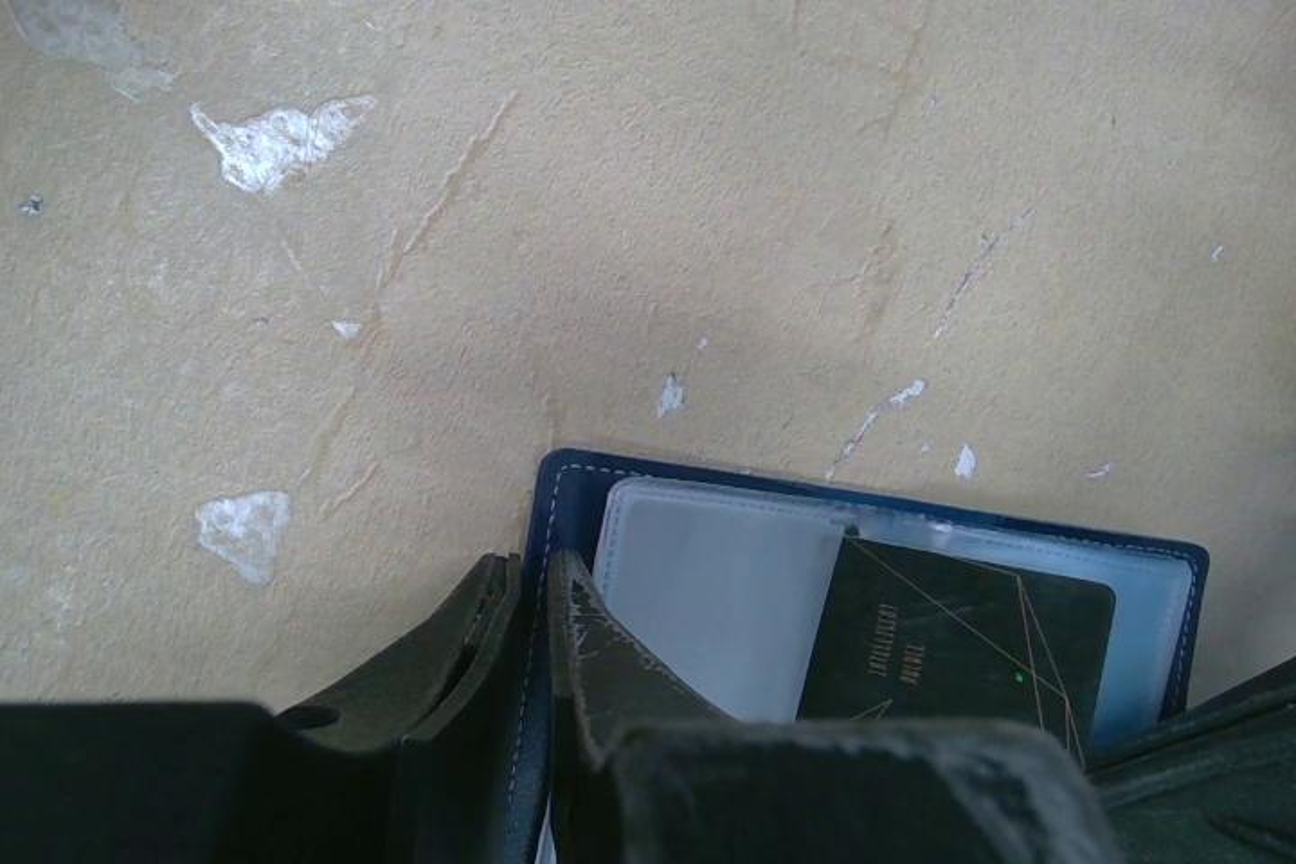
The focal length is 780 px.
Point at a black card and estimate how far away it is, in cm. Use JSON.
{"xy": [956, 638], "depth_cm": 15.5}
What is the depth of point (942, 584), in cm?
15.7
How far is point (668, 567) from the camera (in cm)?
15.6
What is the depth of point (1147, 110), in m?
0.173
